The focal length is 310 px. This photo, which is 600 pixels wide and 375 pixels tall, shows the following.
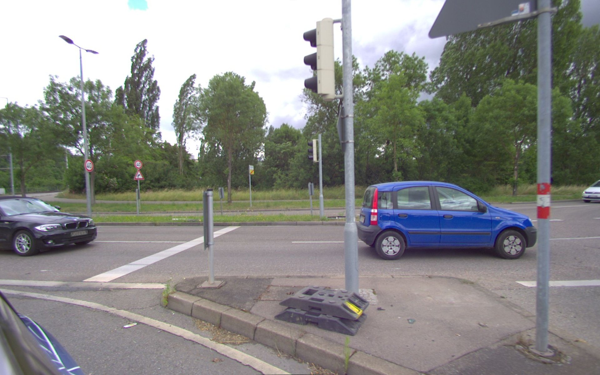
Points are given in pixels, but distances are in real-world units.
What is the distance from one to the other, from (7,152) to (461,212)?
39657mm

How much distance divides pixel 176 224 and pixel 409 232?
996 centimetres

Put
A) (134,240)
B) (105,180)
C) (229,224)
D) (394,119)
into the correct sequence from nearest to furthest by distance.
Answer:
(134,240) → (229,224) → (394,119) → (105,180)

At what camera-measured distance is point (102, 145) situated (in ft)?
75.8

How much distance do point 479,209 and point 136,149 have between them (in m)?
25.0

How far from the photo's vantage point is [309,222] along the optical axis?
39.8 feet

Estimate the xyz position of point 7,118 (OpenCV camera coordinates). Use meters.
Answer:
(-25.61, -5.89, 27.74)

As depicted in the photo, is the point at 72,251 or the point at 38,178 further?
the point at 38,178

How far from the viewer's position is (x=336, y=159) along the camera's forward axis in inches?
1357

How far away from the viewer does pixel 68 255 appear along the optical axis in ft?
23.9

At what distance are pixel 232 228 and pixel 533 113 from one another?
23.5m

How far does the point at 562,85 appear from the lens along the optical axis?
2.25 meters

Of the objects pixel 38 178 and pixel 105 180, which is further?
pixel 38 178

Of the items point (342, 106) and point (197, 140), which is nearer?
point (342, 106)

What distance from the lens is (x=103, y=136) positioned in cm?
2392

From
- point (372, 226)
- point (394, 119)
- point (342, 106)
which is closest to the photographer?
point (342, 106)

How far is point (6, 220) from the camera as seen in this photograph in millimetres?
7481

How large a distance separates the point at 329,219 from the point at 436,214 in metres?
6.51

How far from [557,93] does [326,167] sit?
32074mm

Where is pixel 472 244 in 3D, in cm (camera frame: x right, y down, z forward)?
(340, 109, 598)

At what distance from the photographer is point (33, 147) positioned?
27.9 metres

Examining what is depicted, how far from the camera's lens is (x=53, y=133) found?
2211 centimetres

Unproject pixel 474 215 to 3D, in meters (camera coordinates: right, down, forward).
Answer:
(3.40, 0.53, 5.92)
